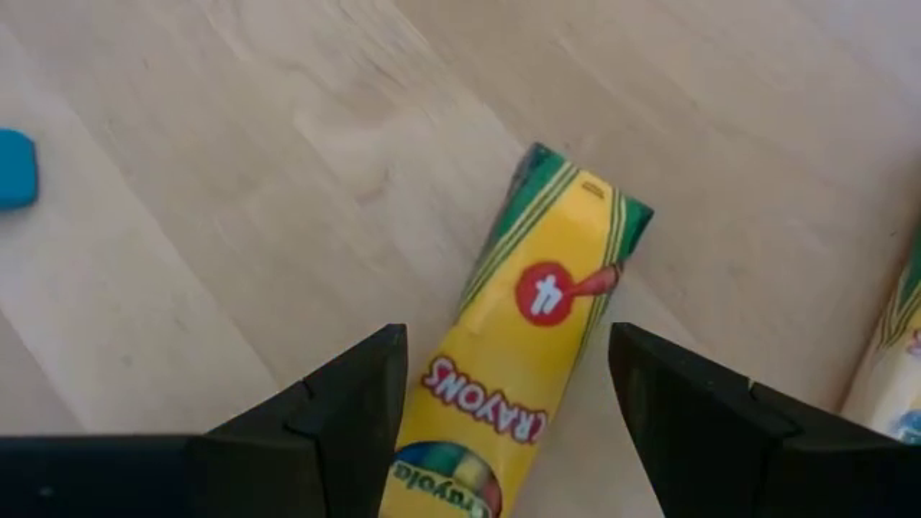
How far must the arm move sideways so the gripper is aligned with the glossy yellow crayon box at (487, 389)? Answer: left 5 millimeters
